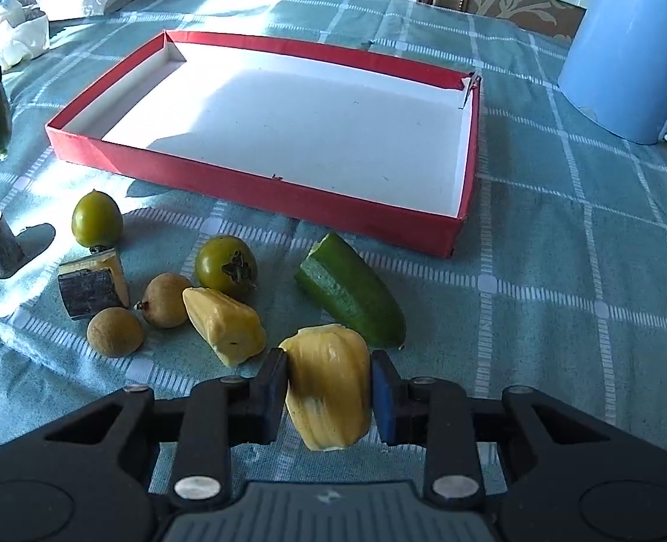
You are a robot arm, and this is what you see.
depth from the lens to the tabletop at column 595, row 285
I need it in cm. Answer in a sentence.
The range from the camera to the tabletop at column 595, row 285 is 27.0 centimeters.
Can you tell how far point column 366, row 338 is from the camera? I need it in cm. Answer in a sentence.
The estimated depth of point column 366, row 338 from the camera is 22.1 centimeters.
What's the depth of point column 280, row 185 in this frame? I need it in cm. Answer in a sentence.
The distance from the camera to point column 280, row 185 comes out to 25.6 centimeters.
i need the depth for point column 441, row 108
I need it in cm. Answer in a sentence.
The distance from the camera to point column 441, row 108 comes out to 36.7 centimeters.
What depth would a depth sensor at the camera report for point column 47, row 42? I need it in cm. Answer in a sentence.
The photo places point column 47, row 42 at a depth of 42.0 centimeters.
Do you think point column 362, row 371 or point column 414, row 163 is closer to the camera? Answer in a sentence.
Between point column 362, row 371 and point column 414, row 163, the lens is nearest to point column 362, row 371.
